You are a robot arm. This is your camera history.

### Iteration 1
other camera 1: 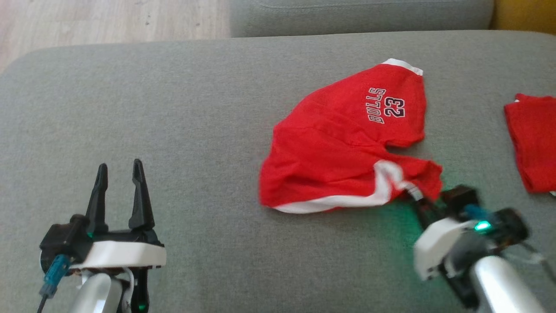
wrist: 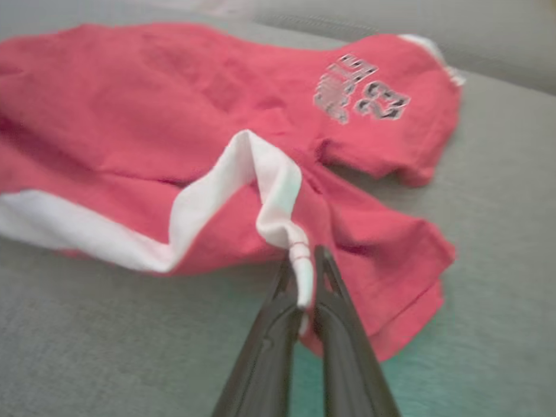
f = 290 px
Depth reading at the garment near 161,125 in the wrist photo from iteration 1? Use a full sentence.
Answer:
The distance from the camera to the garment near 161,125 in the wrist photo from iteration 1 is 15.8 centimeters.

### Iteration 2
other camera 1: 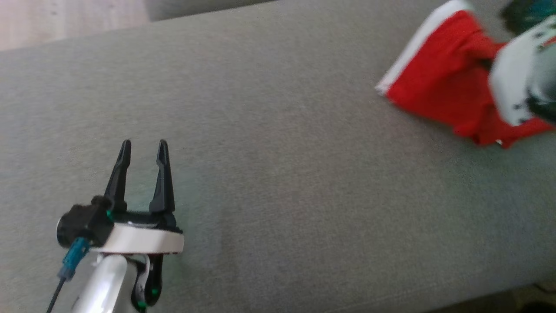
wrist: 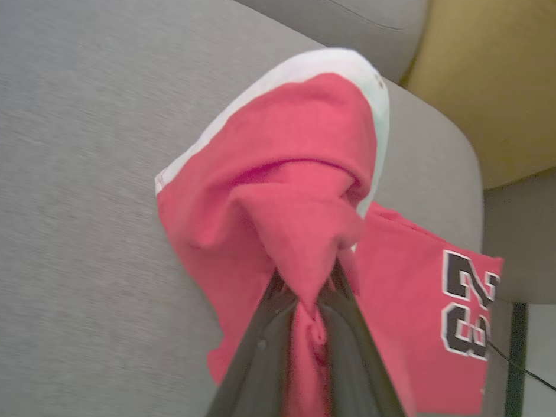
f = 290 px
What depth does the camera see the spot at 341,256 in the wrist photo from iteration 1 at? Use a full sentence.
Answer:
The distance between the camera and the spot at 341,256 in the wrist photo from iteration 1 comes out to 12.9 centimeters.
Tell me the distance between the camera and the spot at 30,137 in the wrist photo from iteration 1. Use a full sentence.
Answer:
The distance from the camera to the spot at 30,137 in the wrist photo from iteration 1 is 15.4 centimeters.
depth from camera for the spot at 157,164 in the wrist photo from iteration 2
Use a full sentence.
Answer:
The spot at 157,164 in the wrist photo from iteration 2 lies at roughly 23.9 centimeters from the camera.
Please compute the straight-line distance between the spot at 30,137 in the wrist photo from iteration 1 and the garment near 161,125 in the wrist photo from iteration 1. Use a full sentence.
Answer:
The distance separating the spot at 30,137 in the wrist photo from iteration 1 and the garment near 161,125 in the wrist photo from iteration 1 is roughly 6.4 centimeters.
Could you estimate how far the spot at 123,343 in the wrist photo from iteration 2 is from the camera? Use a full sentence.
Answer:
The spot at 123,343 in the wrist photo from iteration 2 has a depth from the camera of 20.0 centimeters.
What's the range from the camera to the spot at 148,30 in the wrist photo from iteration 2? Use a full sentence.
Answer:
From where the picture was taken, the spot at 148,30 in the wrist photo from iteration 2 is about 28.3 centimeters away.
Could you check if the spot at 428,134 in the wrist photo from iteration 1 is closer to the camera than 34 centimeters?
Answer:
yes
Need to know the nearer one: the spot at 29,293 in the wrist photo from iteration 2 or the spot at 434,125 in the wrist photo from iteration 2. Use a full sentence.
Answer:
Between the spot at 29,293 in the wrist photo from iteration 2 and the spot at 434,125 in the wrist photo from iteration 2, the lens is nearest to the spot at 29,293 in the wrist photo from iteration 2.
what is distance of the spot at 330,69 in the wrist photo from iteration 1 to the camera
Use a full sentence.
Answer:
The depth of the spot at 330,69 in the wrist photo from iteration 1 is 21.7 centimeters.
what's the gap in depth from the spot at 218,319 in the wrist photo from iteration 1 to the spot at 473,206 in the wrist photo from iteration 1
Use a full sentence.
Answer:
The additional distance from the camera to the spot at 473,206 in the wrist photo from iteration 1, beyond the spot at 218,319 in the wrist photo from iteration 1, is 3.6 centimeters.
